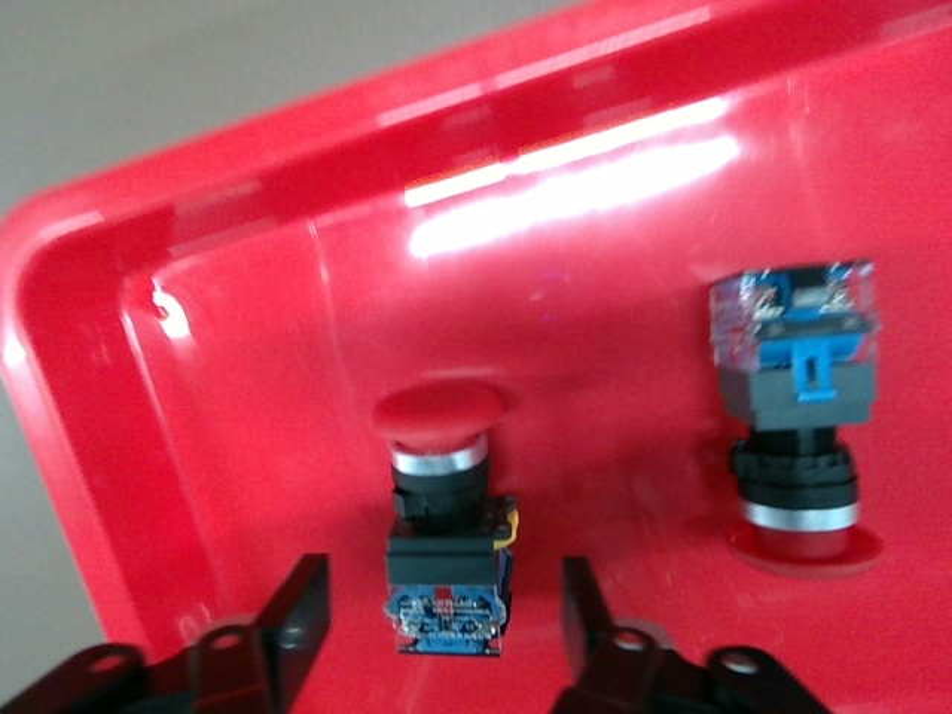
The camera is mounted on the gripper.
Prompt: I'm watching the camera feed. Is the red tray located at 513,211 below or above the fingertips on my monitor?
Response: Above

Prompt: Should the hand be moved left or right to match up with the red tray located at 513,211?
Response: Right

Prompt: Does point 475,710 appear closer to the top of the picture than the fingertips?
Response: No

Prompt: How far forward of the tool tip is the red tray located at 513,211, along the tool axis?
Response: Roughly 1.9 cm

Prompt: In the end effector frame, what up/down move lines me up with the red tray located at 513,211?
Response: 10.7 cm up

